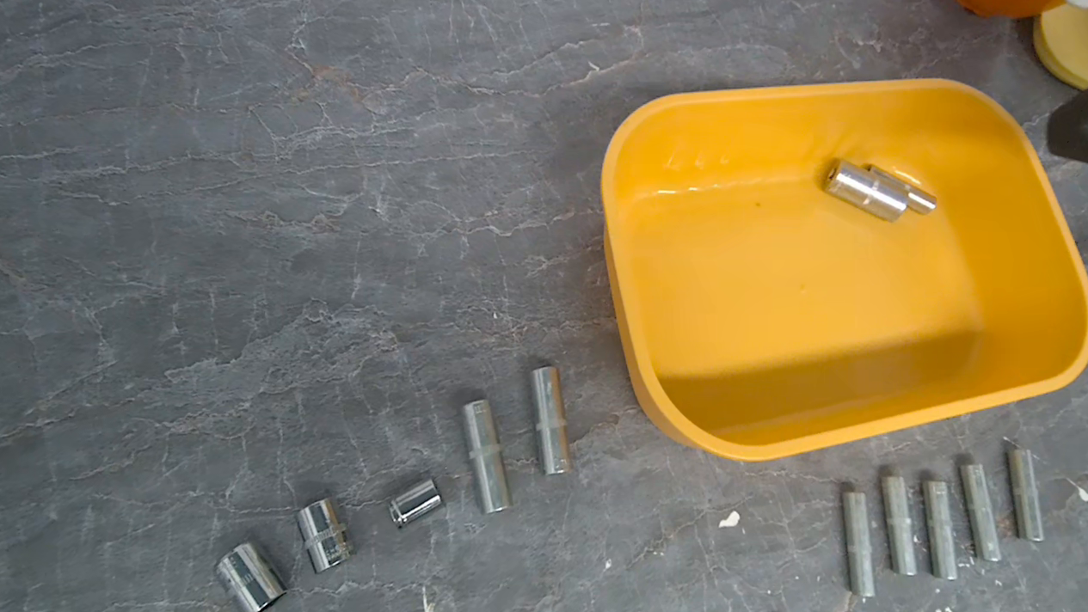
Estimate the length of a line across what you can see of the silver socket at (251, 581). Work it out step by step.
Actual span ≈ 2.6 cm
Opposite edges: (230, 550), (267, 605)
Span in the image = √((267 − 230)² + (605 − 550)²) = 66 px
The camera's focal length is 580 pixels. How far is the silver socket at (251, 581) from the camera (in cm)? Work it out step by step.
Distance = focal length × actual span / span in the image = 580 × 2.6 / 66 = 22.8 cm
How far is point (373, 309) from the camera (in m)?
0.285
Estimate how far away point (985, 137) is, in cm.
33.2
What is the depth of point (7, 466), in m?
0.237
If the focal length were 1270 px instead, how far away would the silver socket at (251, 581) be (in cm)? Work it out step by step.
Distance = focal length × actual span / span in the image = 1270 × 2.6 / 66 = 50.0 cm
